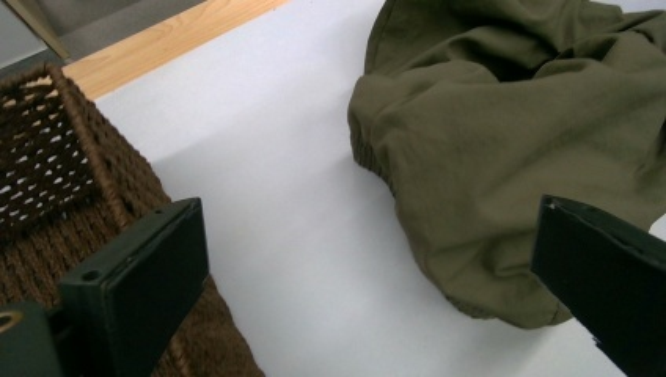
In this image, the depth of the cloth seen at (511, 157) is roughly 16.6 centimeters.
In this image, the depth of the spot at pixel (25, 51) is roughly 108.9 centimeters.
In this image, the depth of the spot at pixel (121, 63) is roughly 38.5 centimeters.
In this image, the depth of the spot at pixel (280, 161) is roughly 30.4 centimeters.
In this image, the depth of the spot at pixel (93, 135) is roughly 18.8 centimeters.
